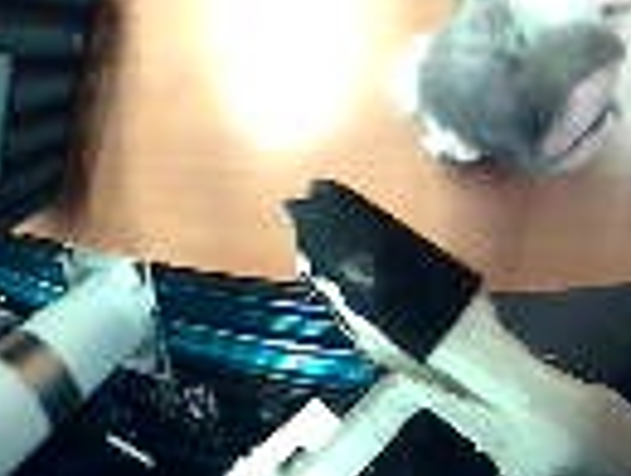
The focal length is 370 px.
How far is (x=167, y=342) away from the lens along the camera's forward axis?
42.3cm

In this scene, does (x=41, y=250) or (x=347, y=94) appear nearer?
(x=347, y=94)

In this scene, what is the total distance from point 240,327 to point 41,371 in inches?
7.87

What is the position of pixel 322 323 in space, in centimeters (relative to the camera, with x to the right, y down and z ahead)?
(0.8, 8.4, 36.9)

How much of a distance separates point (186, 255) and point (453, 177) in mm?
228

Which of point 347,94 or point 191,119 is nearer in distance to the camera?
point 347,94

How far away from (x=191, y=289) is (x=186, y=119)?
197mm

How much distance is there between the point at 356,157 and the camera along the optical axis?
25.2cm

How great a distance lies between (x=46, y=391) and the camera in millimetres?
258

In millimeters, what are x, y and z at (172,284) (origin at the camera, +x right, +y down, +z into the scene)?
(-154, 56, 389)

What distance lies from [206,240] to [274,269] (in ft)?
0.21

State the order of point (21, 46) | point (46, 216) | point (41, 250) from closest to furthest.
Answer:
1. point (21, 46)
2. point (46, 216)
3. point (41, 250)

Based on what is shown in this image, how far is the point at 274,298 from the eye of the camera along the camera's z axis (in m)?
0.37

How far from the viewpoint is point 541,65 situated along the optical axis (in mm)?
126

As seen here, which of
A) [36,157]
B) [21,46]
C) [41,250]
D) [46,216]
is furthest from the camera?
[41,250]

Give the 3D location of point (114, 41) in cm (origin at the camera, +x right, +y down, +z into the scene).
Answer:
(-16.4, -15.7, 23.9)

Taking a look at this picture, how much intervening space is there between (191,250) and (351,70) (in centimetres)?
20.2

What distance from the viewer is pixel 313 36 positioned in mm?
218

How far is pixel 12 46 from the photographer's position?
0.16 m

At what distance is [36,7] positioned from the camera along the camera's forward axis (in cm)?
16.5

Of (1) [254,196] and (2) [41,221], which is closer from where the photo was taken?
(1) [254,196]

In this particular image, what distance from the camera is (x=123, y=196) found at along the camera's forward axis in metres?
0.30

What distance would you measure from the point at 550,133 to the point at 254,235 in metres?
0.22
